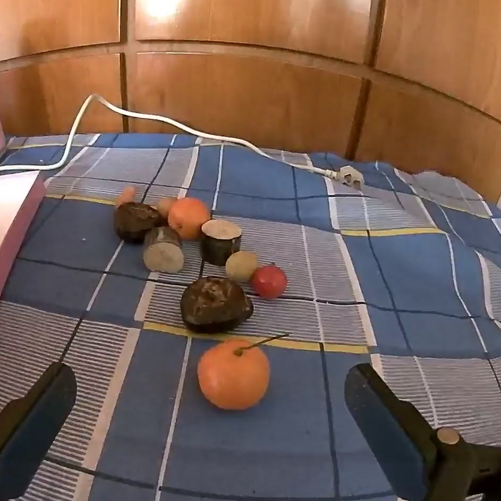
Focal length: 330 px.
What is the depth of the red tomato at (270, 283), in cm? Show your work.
True size ≈ 2.6 cm
Opposite edges: (257, 269), (281, 294)
Apparent size = sqrt((281 - 257)^2 + (294 - 269)^2) = 35 px
Distance from the camera = focal length * true size / apparent size = 330 * 2.6 / 35 = 24.5 cm
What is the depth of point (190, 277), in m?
0.256
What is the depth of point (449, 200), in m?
0.416
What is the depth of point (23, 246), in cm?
26.5
